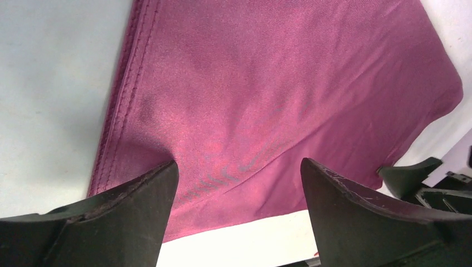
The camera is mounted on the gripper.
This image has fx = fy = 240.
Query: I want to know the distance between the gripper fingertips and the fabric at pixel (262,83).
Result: 5.3 cm
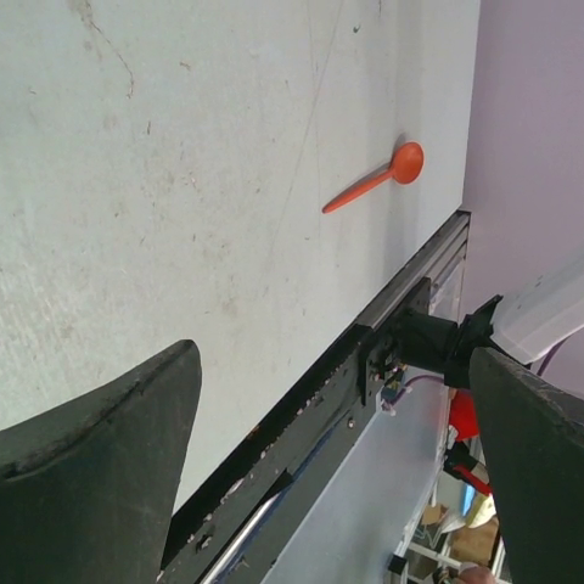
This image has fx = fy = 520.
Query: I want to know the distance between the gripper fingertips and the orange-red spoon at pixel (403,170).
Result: 39.1 cm
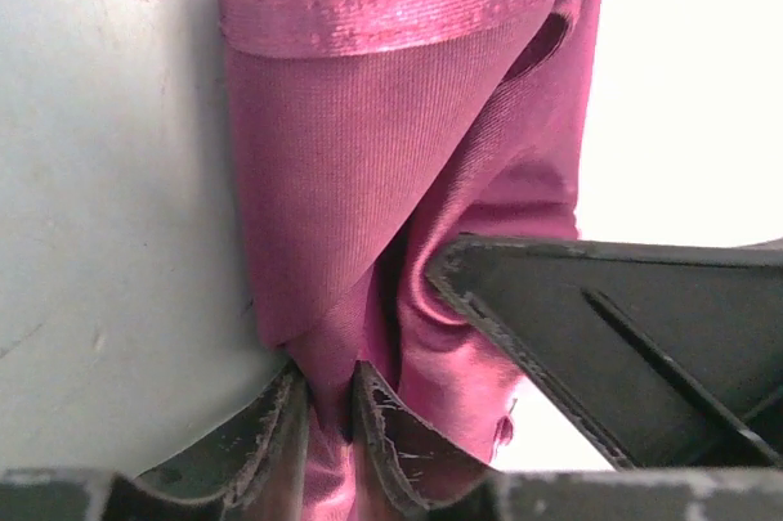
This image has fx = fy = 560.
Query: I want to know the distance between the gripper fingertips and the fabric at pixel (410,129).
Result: 7.6 cm
